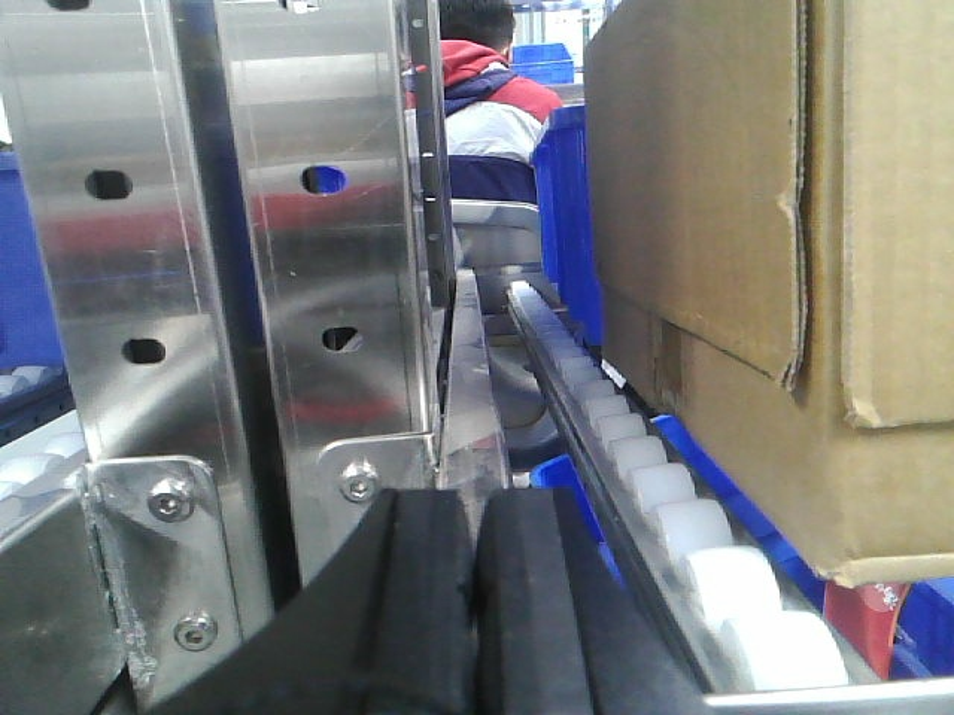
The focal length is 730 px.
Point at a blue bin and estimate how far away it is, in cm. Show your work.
Position in the image: (561, 172)
Edge pixels: (557, 110), (576, 320)
Size in pixels = √((576 − 557)² + (320 − 110)²) = 211 px
Physical size ≈ 17.7 cm
Distance = focal length × physical size ÷ size in pixels = 730 × 17.7 ÷ 211 = 61.2 cm
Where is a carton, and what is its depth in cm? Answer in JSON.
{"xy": [772, 137], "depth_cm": 20.9}
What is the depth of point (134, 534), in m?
0.244
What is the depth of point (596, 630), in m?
0.076
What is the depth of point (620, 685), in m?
0.068
